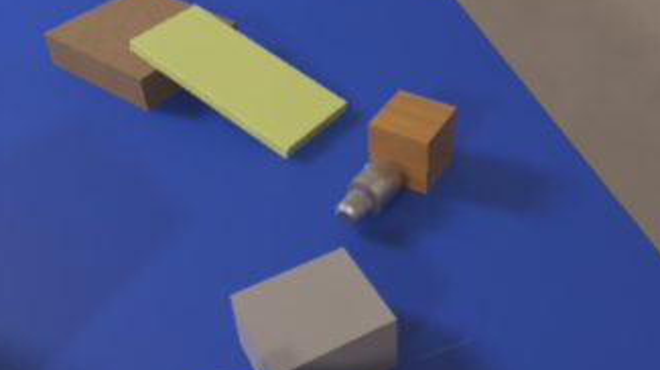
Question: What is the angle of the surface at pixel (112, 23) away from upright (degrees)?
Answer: 90

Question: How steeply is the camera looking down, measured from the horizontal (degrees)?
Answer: 42

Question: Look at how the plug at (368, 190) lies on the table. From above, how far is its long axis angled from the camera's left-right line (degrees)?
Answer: 55

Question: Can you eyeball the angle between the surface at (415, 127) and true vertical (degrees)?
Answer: 89

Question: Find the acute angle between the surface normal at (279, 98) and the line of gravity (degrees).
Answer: 13

